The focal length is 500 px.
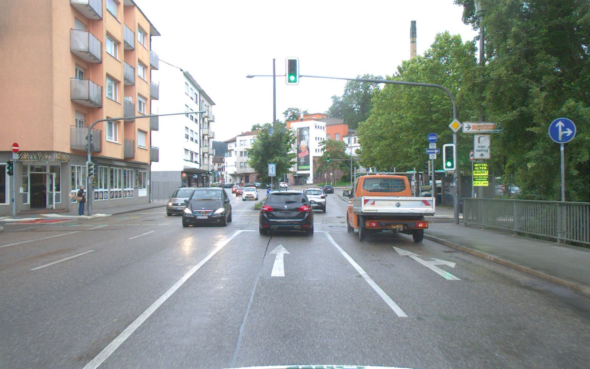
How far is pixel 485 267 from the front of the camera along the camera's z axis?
9861mm

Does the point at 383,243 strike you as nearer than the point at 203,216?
Yes

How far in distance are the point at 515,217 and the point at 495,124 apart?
5.27m

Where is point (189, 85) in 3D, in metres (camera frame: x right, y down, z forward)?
(-15.66, -12.94, 70.14)

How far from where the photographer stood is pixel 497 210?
1603 cm

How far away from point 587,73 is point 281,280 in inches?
527

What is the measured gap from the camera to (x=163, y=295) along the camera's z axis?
674 centimetres

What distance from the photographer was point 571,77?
57.3 ft

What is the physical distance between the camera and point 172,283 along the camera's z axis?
7774 mm

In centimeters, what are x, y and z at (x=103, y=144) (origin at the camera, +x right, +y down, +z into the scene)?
(-1353, -239, 3411)

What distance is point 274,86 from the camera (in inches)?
1643

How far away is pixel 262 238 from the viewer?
14996 mm

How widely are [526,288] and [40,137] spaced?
28.2 metres

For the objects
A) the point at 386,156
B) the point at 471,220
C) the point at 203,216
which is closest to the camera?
the point at 471,220

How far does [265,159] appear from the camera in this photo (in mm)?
36975

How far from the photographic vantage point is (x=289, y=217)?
15.0 meters

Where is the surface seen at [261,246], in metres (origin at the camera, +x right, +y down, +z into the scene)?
(-0.99, 1.60, 12.80)

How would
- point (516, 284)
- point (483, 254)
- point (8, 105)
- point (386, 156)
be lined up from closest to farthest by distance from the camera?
1. point (516, 284)
2. point (483, 254)
3. point (8, 105)
4. point (386, 156)

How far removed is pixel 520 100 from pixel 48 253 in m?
15.7

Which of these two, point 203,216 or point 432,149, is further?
point 432,149

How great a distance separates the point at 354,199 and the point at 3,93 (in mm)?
23184

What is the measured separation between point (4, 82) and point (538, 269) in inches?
1175

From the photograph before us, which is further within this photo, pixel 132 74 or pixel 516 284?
pixel 132 74
